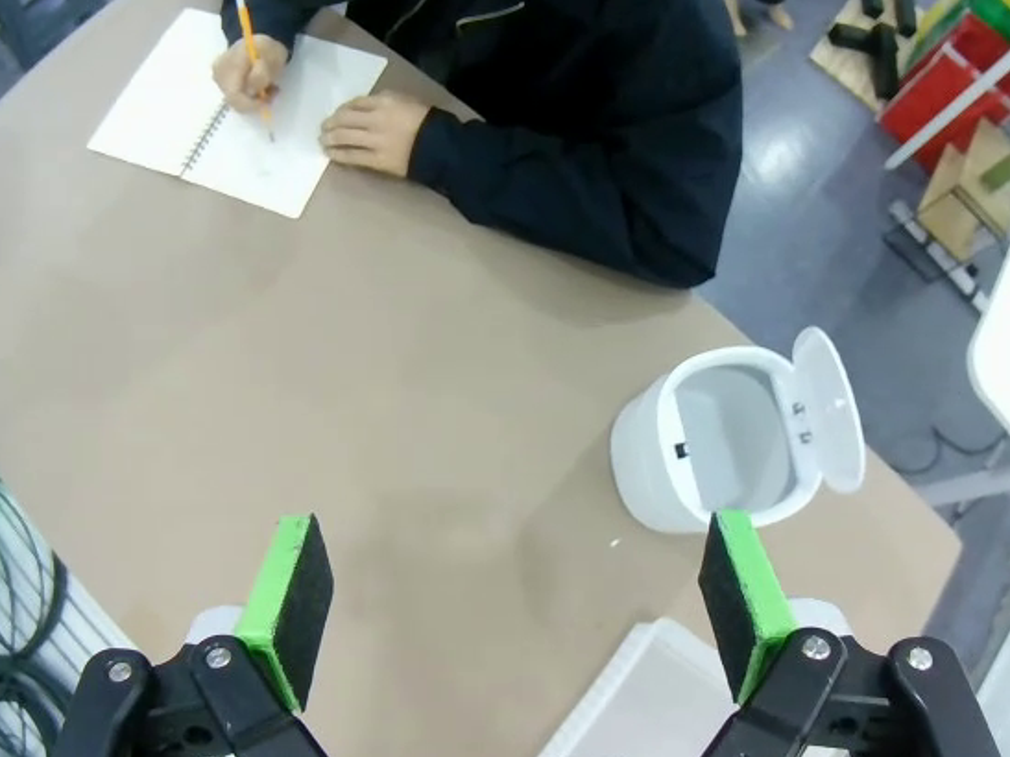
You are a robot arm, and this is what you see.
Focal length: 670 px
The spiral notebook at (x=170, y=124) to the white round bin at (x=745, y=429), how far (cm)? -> ~65.3 cm
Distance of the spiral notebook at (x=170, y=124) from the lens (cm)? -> ~58.1 cm
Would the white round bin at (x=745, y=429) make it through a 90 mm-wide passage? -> Nope
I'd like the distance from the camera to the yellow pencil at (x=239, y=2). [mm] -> ~541 mm
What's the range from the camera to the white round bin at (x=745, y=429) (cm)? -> ~58.8 cm
